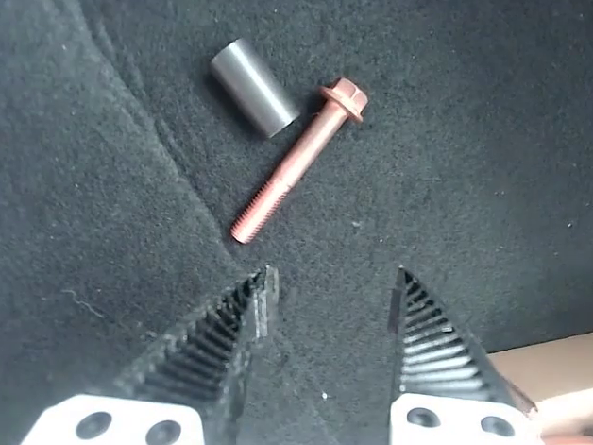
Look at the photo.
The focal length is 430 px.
The picture puts the grey sleeve near column 254, row 88 at a depth of 16.9 centimeters.
Between the point at column 62, row 59 and the point at column 388, row 91, the nearer to the camera turns out to be the point at column 62, row 59.
Between the point at column 414, row 335 and the point at column 42, row 333, the one closer to the camera is the point at column 414, row 335.
Seen from the camera, the copper bolt near column 296, row 173 lies at a depth of 17.8 centimeters.
The z-distance from the camera to the point at column 392, row 268 is 19.6 centimeters.
By my estimate, the point at column 84, row 191 is 16.5 centimeters from the camera.
Along the camera's viewing axis, the point at column 19, row 249 is 16.3 centimeters out.
From the copper bolt near column 296, row 173 to the point at column 414, row 335 it is 9.6 centimeters.
